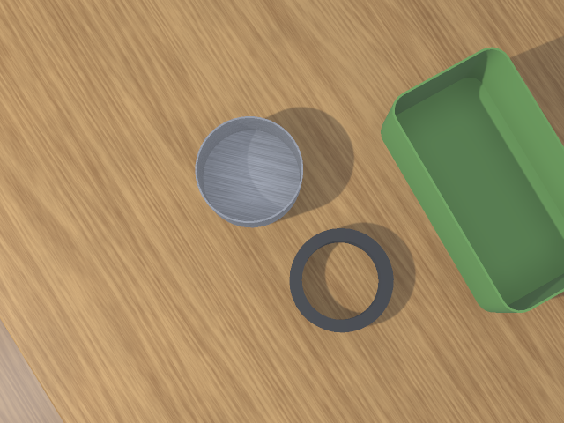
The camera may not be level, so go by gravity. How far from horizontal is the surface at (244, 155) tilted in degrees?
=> 0
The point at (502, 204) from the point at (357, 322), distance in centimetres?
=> 19
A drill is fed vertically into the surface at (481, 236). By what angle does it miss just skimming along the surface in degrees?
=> 90
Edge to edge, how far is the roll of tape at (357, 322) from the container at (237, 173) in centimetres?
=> 3
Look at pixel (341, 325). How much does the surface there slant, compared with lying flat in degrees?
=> 0
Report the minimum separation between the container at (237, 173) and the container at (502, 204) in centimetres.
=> 9
